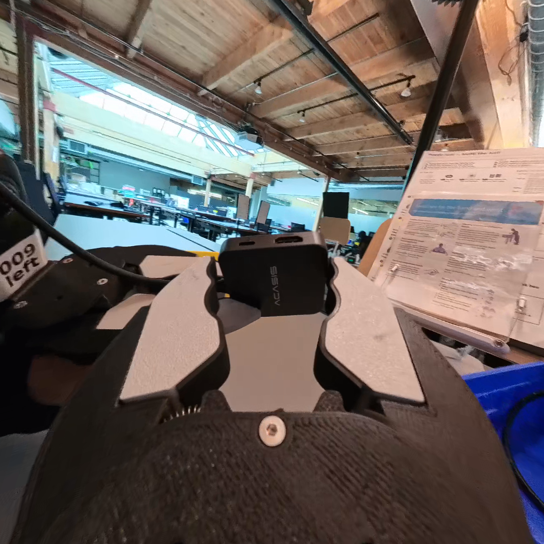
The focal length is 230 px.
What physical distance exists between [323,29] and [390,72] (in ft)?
3.356

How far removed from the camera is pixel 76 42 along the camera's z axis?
3.531m

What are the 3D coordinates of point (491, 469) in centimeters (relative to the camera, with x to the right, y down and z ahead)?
(4.6, 4.1, 4.8)

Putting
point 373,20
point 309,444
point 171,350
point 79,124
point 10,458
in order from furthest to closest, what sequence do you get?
point 79,124 → point 373,20 → point 10,458 → point 171,350 → point 309,444

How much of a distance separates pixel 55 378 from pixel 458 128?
638.3 centimetres

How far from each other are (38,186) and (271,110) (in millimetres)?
4899

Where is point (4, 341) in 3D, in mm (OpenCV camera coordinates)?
(-160, 41, 137)

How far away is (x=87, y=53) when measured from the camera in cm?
368.6

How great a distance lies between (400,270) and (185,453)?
537 mm

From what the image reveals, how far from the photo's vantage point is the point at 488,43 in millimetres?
2099

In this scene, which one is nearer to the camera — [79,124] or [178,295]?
[178,295]

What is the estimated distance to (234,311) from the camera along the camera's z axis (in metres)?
0.142

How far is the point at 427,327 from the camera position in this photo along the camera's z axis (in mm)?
431

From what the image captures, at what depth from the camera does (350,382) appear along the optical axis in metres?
0.065

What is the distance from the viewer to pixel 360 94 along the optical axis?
11.086ft

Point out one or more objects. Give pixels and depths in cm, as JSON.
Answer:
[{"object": "stand", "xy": [468, 250], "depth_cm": 44.6}, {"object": "blue bin", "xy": [506, 397], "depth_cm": 28.1}, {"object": "black switch", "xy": [273, 275], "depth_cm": 13.1}]

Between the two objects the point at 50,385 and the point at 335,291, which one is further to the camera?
the point at 50,385

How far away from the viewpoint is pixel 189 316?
0.277ft
